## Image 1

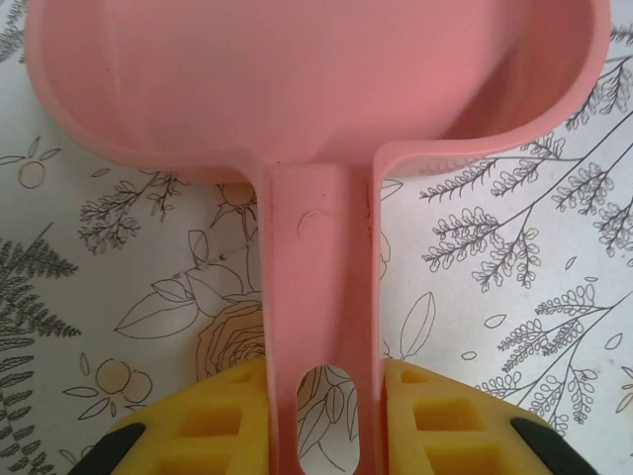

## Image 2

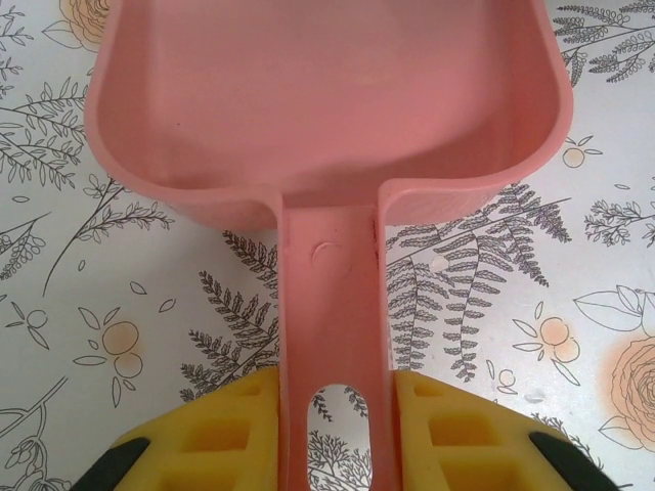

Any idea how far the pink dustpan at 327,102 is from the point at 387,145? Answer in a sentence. A string stretched from the pink dustpan at 327,102 to the point at 387,145 would measure 3 centimeters.
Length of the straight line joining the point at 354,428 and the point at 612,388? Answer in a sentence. The distance from the point at 354,428 to the point at 612,388 is 9 centimeters.
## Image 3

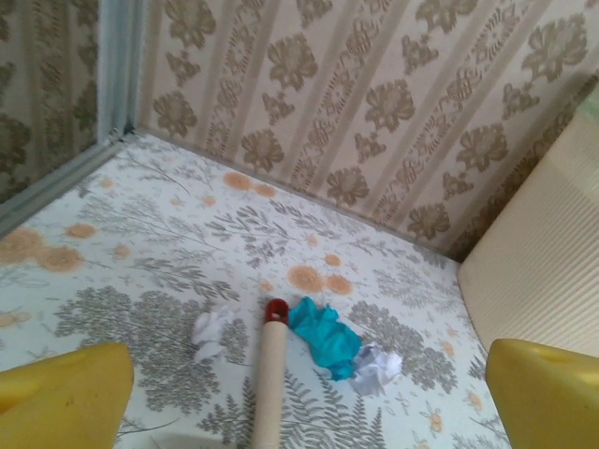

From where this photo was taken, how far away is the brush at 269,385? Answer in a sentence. The brush at 269,385 is at a depth of 29 centimeters.
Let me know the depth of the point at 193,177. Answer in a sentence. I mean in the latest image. Relative to the camera, the point at 193,177 sits at a depth of 48 centimeters.
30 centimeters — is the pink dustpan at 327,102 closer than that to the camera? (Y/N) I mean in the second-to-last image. Y
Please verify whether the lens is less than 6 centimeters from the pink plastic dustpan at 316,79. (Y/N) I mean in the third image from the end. N
